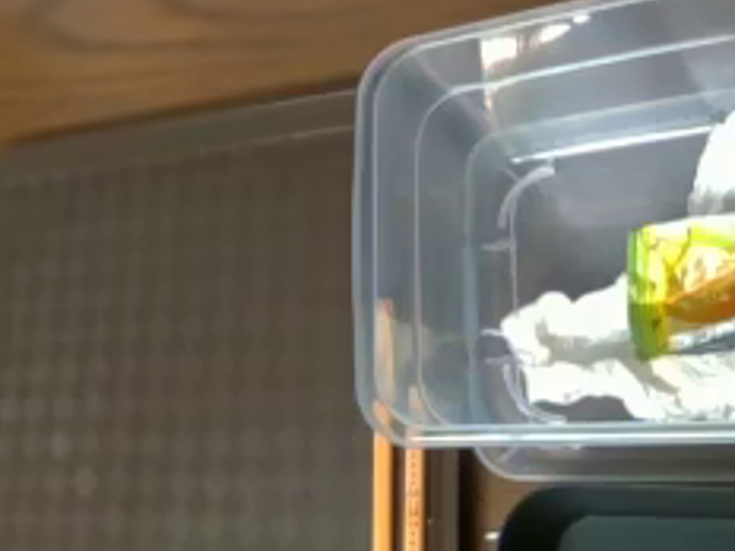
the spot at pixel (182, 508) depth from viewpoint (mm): 445
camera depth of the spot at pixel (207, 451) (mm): 446
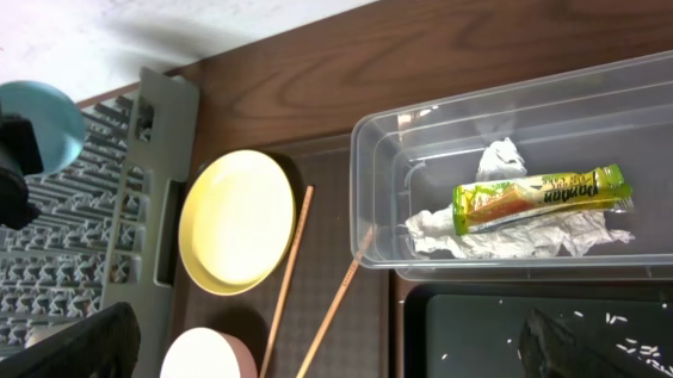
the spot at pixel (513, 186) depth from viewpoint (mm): 337
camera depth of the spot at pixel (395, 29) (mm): 478
